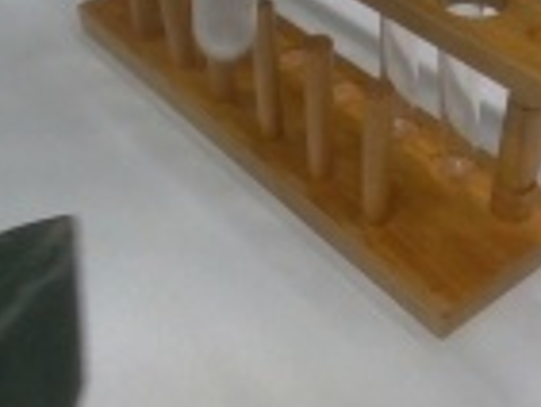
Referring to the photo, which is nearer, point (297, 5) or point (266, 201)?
point (266, 201)

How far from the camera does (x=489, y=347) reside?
26.8 centimetres

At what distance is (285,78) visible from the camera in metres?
0.350

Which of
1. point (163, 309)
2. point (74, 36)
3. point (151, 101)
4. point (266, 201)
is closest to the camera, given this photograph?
point (163, 309)

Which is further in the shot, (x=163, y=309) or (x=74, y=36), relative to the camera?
(x=74, y=36)

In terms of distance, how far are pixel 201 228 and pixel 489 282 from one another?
0.107 metres

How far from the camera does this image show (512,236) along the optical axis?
281 mm

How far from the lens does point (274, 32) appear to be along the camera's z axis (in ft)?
0.961

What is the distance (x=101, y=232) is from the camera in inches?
12.35

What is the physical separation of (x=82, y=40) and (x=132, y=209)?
123 millimetres

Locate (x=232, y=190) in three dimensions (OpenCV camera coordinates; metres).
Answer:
(-0.015, -0.005, 0.326)

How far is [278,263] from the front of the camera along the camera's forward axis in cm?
29.9

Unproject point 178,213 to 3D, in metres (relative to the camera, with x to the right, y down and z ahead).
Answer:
(-0.035, 0.004, 0.319)

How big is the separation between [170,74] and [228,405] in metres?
0.156

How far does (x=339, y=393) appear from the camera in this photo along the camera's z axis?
0.848ft

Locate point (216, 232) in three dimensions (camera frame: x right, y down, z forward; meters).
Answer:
(-0.020, 0.011, 0.311)

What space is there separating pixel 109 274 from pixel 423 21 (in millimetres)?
139

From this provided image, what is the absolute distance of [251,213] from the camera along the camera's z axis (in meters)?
0.317

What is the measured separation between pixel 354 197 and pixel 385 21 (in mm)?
64

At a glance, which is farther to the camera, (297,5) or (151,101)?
(297,5)

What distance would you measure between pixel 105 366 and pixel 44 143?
0.394ft

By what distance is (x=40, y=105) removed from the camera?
0.371 m

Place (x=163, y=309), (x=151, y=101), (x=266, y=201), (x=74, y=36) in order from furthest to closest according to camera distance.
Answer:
(x=74, y=36) > (x=151, y=101) > (x=266, y=201) > (x=163, y=309)
